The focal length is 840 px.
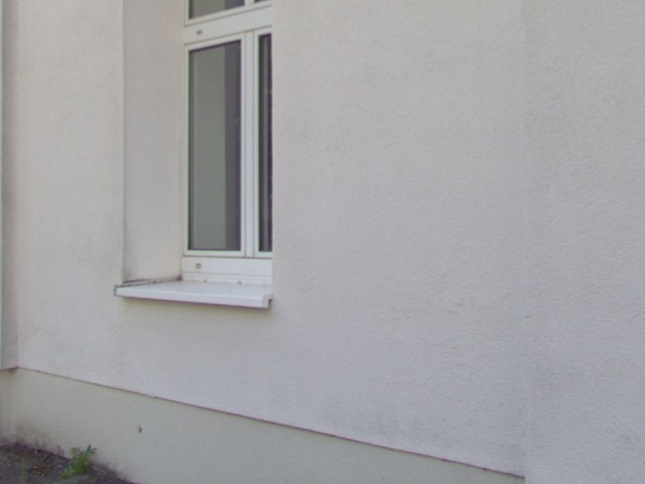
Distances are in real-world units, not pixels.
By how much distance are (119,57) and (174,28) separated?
1.30ft

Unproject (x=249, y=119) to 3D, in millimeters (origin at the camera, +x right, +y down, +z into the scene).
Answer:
(-379, -617, 4338)

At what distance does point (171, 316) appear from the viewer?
15.4 ft

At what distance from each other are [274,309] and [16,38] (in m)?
2.46

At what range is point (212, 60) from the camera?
456 cm

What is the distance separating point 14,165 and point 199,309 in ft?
5.07

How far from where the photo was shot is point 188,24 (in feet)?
15.3

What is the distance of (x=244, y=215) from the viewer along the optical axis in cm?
439

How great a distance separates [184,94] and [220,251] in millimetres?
920

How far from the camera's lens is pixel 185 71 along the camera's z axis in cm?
472

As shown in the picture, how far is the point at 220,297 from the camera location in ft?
14.8

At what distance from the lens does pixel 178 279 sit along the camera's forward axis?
4.75 meters

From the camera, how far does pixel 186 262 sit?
4.72 metres

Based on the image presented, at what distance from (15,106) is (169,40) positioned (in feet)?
3.89

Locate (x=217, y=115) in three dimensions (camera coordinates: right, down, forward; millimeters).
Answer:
(-626, -748, 5067)

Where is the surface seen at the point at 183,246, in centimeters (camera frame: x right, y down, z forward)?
(-78, 2, 476)

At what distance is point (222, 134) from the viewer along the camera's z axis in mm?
5029
